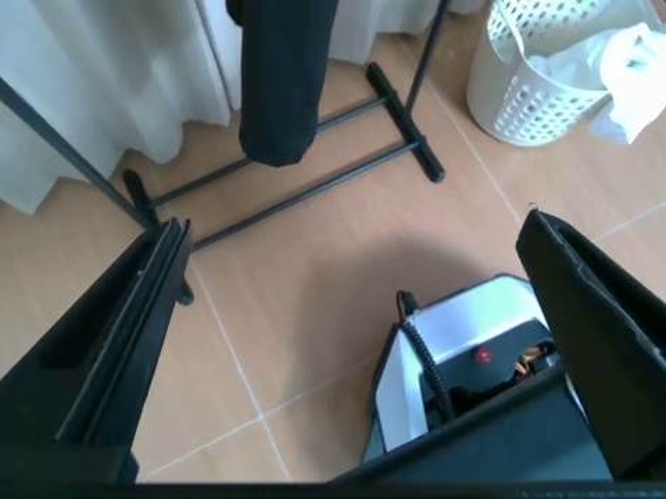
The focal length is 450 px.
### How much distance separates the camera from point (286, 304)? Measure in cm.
About 117.7 cm.

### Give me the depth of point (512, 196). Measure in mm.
About 1282 mm.

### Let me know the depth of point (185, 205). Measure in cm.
About 125.1 cm.

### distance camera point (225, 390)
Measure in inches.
About 43.6 in.

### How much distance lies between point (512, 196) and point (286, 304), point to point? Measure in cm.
About 69.8 cm.

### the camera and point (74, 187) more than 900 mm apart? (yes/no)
Yes.

